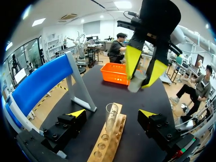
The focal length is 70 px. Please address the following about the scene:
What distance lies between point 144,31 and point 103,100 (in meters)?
0.358

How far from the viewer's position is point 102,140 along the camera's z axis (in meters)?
0.155

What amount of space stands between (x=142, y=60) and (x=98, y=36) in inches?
146.94

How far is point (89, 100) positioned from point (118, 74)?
0.245m

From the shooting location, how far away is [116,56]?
67.39 inches

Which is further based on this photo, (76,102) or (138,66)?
(138,66)

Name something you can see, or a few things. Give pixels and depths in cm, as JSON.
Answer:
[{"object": "test tube", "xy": [111, 116], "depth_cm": 11.9}]

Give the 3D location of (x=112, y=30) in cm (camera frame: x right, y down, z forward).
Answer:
(7.9, -385.9, 406.3)

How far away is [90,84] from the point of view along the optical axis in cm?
48.2

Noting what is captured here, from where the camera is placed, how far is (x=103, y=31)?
4242 millimetres

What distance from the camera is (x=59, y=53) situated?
2405 mm

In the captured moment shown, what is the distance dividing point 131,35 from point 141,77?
529.1 cm

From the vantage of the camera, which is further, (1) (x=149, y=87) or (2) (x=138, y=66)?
(2) (x=138, y=66)

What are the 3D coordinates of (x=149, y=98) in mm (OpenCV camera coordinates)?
(237, 86, 395)

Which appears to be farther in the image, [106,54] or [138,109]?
[106,54]

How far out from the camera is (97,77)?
0.559 m

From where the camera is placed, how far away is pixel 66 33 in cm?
322.3

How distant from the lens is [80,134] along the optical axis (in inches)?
8.93
